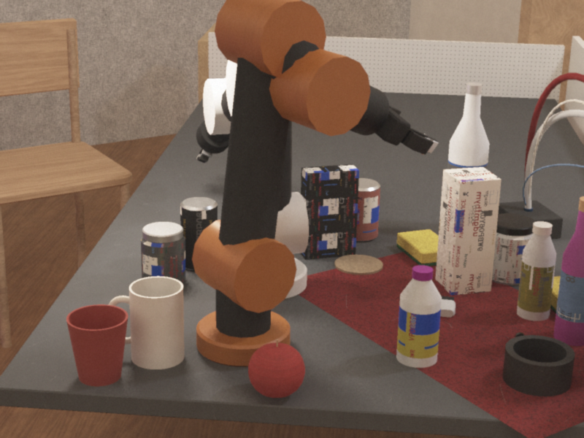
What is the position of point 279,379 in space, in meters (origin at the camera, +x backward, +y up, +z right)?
(-1.442, -0.218, -0.016)

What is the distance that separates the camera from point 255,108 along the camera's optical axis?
1.48 metres

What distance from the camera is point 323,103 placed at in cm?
141.9

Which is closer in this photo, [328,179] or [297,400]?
[297,400]

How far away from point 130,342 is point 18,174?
1602mm

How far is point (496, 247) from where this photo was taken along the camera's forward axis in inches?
72.99

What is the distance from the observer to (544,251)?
5.571ft

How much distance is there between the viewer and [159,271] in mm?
1806

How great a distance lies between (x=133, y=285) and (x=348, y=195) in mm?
530

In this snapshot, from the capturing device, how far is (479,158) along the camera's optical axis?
202.7 centimetres

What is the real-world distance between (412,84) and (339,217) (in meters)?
1.38

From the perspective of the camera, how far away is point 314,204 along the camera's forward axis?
1.93 meters

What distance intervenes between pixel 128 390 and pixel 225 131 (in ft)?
2.25

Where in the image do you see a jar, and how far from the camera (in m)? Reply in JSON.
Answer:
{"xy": [163, 251], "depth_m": 1.794}

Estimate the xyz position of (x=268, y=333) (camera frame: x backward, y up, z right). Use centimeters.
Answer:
(-159.3, -17.2, -3.6)

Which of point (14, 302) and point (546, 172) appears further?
point (14, 302)

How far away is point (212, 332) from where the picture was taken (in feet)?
5.22
